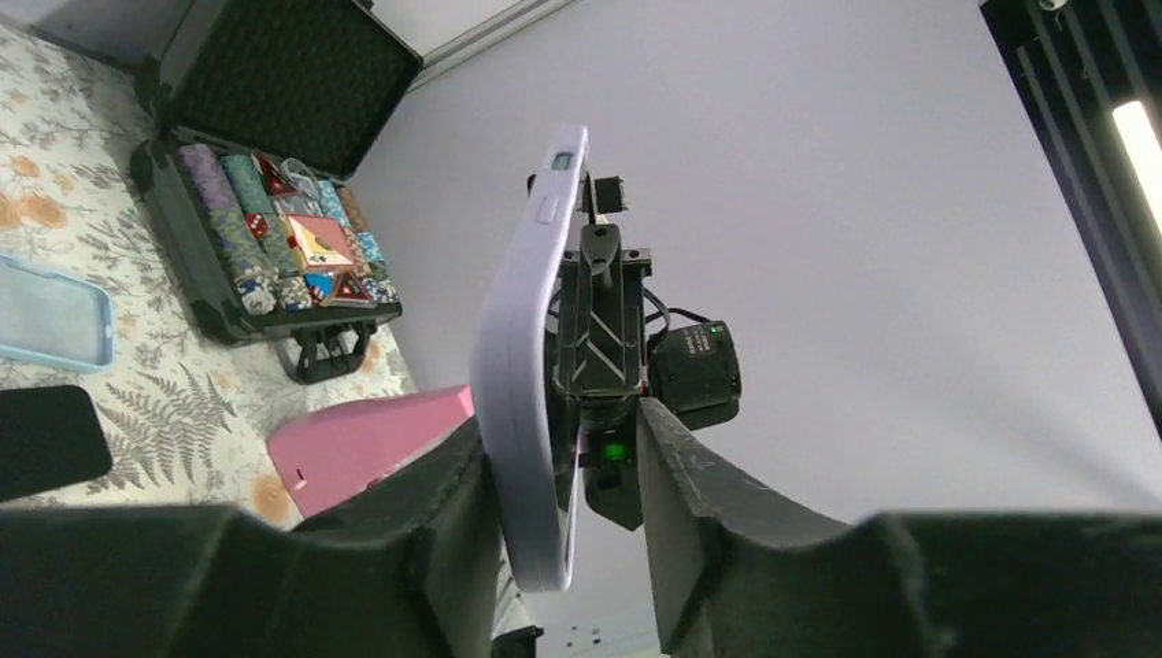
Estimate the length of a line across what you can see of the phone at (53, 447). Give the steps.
Physical size: about 7.2 cm
Edges: (48, 386), (57, 489)
Size in pixels = sqrt((57 - 48)^2 + (489 - 386)^2) = 103 px
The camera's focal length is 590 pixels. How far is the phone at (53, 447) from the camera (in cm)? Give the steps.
Depth = focal length * physical size / size in pixels = 590 * 7.2 / 103 = 41.2 cm
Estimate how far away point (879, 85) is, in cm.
79.8
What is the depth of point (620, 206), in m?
0.377
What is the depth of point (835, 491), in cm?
85.3
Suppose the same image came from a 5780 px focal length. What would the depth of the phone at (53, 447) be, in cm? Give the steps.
Depth = focal length * physical size / size in pixels = 5780 * 7.2 / 103 = 404.0 cm
